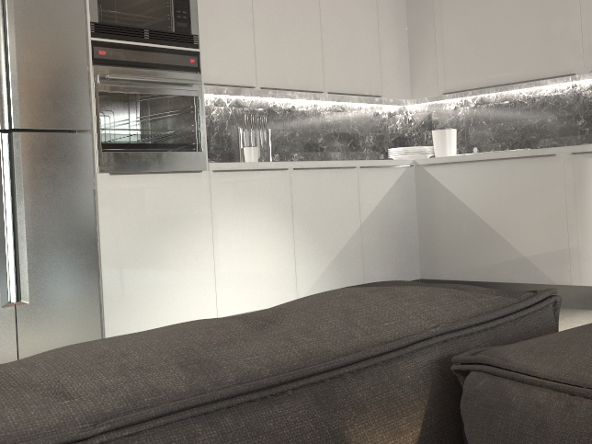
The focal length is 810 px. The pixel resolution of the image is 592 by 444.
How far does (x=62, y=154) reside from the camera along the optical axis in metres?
3.81

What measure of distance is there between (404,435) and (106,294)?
3467mm

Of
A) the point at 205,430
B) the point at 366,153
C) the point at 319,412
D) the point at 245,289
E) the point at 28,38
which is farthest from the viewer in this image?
the point at 366,153

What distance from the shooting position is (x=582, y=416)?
0.57 m

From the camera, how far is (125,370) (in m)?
0.62

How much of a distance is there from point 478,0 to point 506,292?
5.17 meters

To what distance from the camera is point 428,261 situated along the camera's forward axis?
18.6 feet

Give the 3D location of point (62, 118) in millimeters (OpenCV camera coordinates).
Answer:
(-1098, -489, 3811)

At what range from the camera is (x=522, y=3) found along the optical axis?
5384mm

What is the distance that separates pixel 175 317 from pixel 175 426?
3.73 meters

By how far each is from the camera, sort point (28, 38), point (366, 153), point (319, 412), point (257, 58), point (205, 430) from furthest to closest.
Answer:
point (366, 153) > point (257, 58) > point (28, 38) > point (319, 412) > point (205, 430)

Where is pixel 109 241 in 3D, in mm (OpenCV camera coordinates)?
(-908, 92, 3983)

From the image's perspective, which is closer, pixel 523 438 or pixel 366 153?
pixel 523 438

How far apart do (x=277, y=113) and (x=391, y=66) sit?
1.00 m

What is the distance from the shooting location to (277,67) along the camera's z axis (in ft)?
16.8

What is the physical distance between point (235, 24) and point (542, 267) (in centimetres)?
243

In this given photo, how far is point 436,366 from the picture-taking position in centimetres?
72

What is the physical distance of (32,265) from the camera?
3.70m

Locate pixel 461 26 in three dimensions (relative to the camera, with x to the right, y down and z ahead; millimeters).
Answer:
(1198, -1412, 5740)

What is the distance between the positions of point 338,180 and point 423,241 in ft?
3.02

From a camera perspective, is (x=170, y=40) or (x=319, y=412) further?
(x=170, y=40)

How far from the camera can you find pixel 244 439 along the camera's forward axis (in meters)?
0.59

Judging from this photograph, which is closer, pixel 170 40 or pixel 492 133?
pixel 170 40
